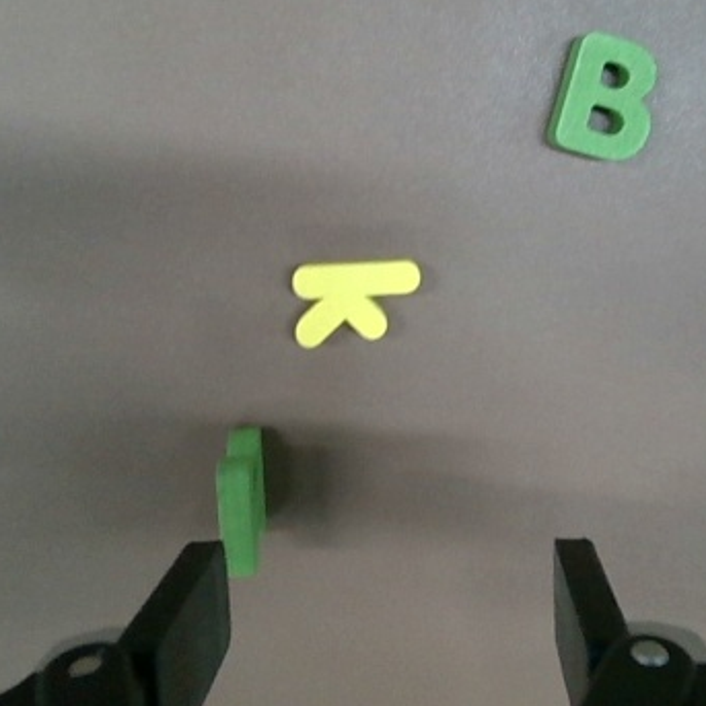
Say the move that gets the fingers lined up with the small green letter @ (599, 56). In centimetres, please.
Move 5.2 cm right and 11.2 cm up.

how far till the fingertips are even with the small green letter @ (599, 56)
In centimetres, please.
Roughly 5.6 cm.

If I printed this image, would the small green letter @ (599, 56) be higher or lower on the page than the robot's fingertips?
The small green letter @ (599, 56) is higher in the image.

